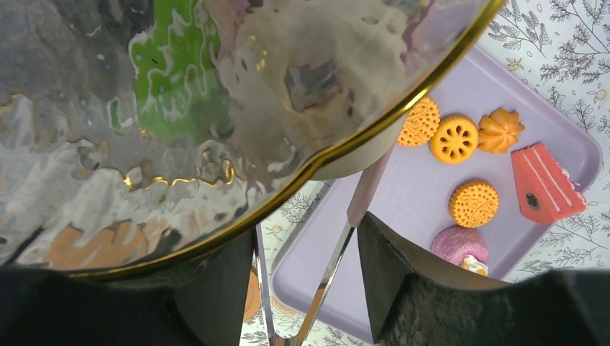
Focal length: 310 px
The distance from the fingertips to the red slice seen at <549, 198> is 257 millimeters.
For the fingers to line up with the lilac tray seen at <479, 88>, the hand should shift 157 millimeters to the right.
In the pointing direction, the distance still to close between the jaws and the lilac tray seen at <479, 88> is 160 millimeters.
